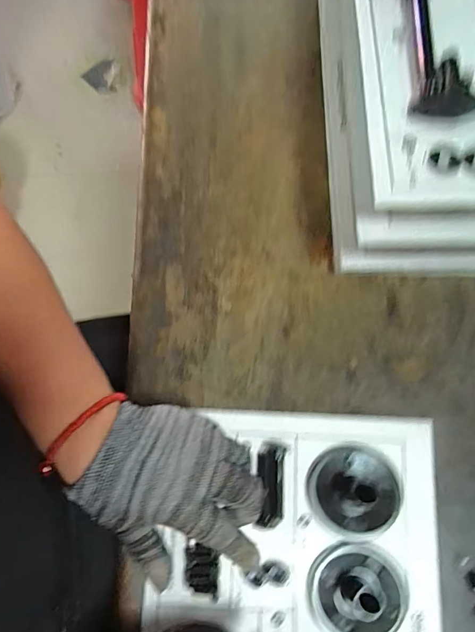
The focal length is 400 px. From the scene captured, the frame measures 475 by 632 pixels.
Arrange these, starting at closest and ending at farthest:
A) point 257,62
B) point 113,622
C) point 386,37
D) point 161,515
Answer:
point 161,515 → point 113,622 → point 386,37 → point 257,62

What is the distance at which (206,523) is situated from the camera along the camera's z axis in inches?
8.65

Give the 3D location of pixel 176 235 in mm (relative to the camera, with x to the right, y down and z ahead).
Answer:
(-58, -67, 397)

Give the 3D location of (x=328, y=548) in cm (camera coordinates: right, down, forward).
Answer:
(7.3, 18.6, 29.3)

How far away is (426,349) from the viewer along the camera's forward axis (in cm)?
36.8

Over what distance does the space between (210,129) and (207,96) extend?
0.130ft

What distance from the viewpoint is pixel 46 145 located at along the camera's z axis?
1385mm

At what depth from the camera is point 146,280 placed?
0.378 m

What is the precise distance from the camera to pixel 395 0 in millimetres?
369

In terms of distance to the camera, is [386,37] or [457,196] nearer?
[457,196]

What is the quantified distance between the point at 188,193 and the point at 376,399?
25.9 cm

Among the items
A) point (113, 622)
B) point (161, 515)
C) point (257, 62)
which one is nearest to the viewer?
point (161, 515)

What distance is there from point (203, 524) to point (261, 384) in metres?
0.148

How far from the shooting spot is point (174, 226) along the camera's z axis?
401 mm

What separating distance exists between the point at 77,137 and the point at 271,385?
137.9 cm

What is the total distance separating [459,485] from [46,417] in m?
0.322

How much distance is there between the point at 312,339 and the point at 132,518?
0.709 ft

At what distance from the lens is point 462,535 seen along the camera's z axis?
11.96 inches

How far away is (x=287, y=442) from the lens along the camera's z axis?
32.1 centimetres

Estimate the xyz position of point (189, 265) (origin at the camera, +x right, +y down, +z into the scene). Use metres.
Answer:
(-0.045, -0.039, 0.385)

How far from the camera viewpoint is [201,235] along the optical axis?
0.400 meters

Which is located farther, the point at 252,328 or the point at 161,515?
the point at 252,328

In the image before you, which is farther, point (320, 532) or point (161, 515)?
point (320, 532)
